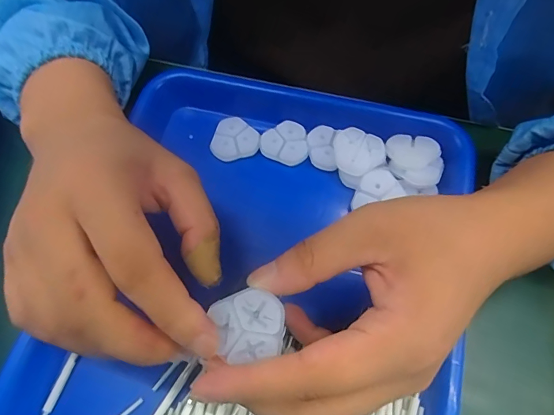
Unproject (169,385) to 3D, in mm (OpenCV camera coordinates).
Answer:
(-65, 108, 245)

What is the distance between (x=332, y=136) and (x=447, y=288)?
0.169 metres

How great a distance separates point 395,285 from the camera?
0.555 ft

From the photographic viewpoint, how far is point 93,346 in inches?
6.59

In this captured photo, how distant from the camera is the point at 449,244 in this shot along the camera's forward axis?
175 mm

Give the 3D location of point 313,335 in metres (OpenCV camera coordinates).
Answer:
(0.020, 0.070, 0.223)

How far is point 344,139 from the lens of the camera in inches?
11.61

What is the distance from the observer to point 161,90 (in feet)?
1.043

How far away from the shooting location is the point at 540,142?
249 mm

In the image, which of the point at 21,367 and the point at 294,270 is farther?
the point at 21,367

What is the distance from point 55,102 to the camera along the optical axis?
240 millimetres

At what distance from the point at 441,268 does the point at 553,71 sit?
0.646ft

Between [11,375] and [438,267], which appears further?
[11,375]

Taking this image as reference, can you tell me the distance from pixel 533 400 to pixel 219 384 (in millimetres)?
212

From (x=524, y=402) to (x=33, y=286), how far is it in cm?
29.1

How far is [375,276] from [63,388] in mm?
203

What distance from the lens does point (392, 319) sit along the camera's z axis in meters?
0.160

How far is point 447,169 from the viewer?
0.282 meters

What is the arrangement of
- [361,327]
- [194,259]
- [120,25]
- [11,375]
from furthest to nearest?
[120,25] → [11,375] → [194,259] → [361,327]

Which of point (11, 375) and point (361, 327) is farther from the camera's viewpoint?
point (11, 375)

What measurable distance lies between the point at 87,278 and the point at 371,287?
4.76 inches

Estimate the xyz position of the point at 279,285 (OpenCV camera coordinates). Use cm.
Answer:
(0.1, 3.5, 18.2)

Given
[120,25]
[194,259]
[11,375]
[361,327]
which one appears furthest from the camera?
[120,25]
